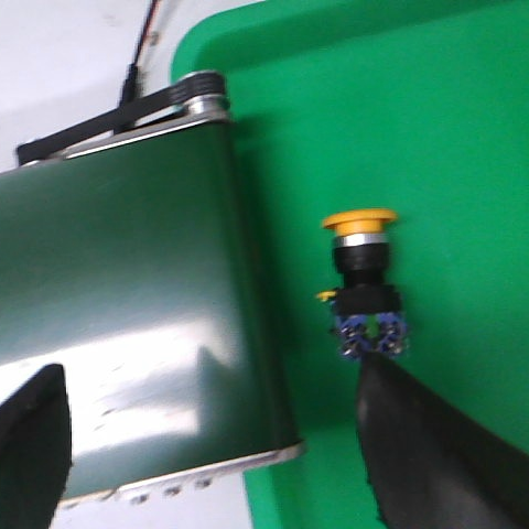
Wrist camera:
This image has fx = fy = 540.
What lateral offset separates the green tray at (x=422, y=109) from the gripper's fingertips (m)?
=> right by 0.12
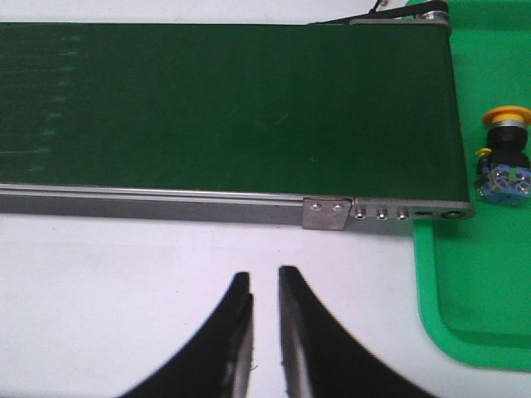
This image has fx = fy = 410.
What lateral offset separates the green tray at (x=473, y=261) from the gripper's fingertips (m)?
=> right by 0.16
